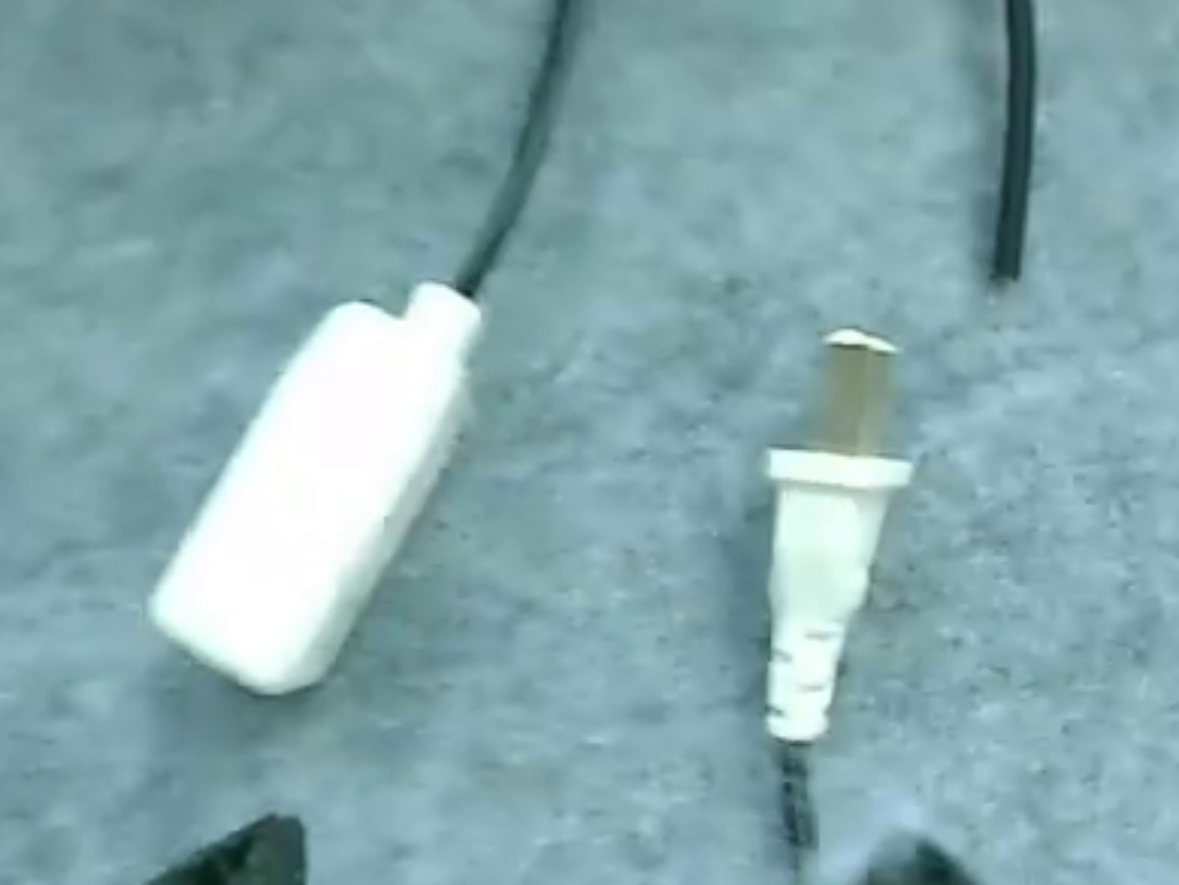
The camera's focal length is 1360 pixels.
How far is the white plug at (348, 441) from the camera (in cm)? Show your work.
Physical size ≈ 5.9 cm
Edges: (220, 668), (437, 285)
Size in the image = sqrt((437 - 220)^2 + (668 - 285)^2) = 440 px
Depth = focal length * physical size / size in the image = 1360 * 5.9 / 440 = 18.2 cm
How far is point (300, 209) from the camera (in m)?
0.214
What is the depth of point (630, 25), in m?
0.208
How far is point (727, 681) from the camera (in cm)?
19.7
